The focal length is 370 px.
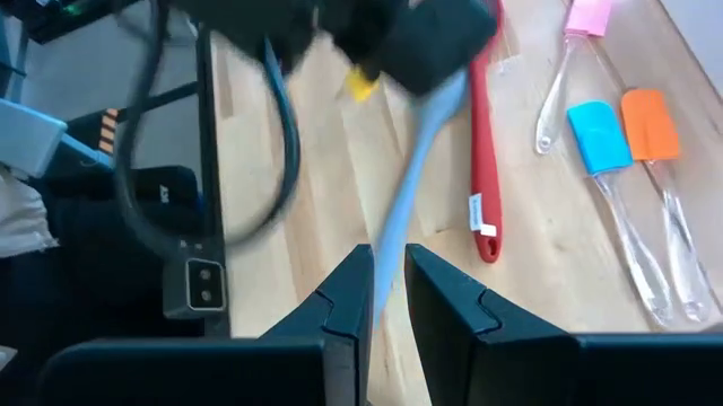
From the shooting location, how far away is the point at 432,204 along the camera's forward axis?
31.3 cm

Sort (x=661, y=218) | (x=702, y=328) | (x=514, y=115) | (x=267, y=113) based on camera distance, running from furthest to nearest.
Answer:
(x=267, y=113) → (x=514, y=115) → (x=661, y=218) → (x=702, y=328)

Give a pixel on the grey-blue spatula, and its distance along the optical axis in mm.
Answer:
[416,169], 322 mm

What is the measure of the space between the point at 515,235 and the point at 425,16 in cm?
17.9

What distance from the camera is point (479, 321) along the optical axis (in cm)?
6.4

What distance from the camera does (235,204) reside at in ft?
1.198

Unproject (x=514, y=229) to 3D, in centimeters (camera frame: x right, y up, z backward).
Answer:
(12.1, -2.3, -28.9)

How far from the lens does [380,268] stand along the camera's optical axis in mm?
302

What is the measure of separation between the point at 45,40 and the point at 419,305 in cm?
71.0

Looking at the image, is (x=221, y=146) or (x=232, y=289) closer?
(x=232, y=289)

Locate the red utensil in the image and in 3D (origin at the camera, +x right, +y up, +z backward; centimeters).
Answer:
(484, 158), at (9.9, 3.4, -29.7)

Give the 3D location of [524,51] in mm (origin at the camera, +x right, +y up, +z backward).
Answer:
(148, 135, -332)

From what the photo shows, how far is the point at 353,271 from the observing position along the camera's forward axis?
86 millimetres

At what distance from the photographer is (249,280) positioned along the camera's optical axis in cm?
33.7

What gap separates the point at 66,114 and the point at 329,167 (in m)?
2.068

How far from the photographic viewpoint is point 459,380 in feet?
0.226

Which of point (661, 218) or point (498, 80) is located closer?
point (661, 218)

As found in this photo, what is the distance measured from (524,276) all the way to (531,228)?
0.038 metres

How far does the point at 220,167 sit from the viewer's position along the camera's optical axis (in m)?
0.384
